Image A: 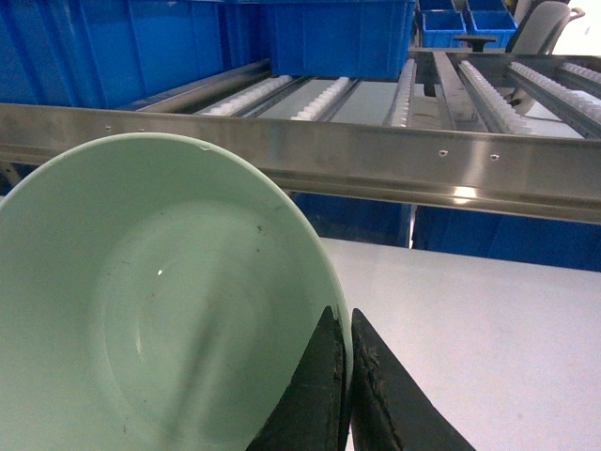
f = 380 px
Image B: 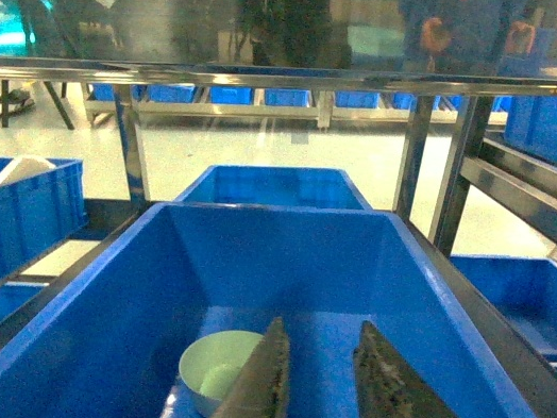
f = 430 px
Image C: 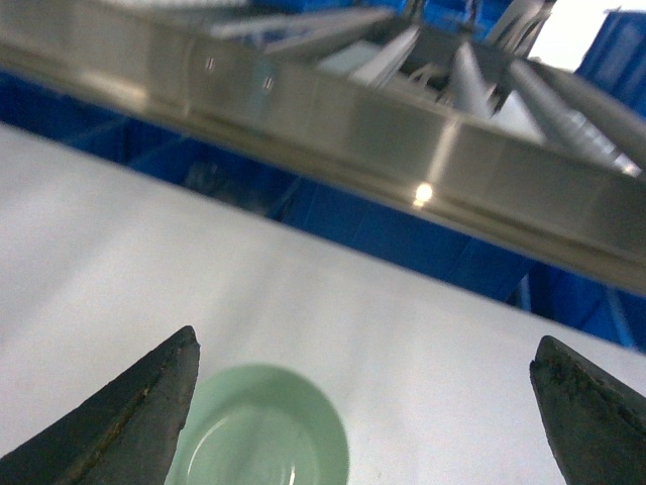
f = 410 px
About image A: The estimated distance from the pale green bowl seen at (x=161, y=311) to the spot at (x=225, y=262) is 3.3 centimetres.
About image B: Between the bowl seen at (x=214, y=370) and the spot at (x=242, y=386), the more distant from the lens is the bowl seen at (x=214, y=370).
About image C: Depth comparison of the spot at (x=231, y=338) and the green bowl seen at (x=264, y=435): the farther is the spot at (x=231, y=338).
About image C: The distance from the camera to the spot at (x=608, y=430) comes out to 7.6 centimetres.
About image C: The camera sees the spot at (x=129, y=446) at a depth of 7.0 centimetres.
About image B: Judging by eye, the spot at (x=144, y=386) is 48.9 centimetres from the camera.
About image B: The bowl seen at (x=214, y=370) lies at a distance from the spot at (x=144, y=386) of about 8.3 centimetres.
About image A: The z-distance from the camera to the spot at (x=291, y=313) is 12.8 centimetres.
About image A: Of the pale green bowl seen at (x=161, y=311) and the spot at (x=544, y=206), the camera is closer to the pale green bowl seen at (x=161, y=311).
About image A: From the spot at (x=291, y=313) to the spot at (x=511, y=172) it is 42.3 centimetres.
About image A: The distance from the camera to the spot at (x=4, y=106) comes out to 56.9 centimetres.
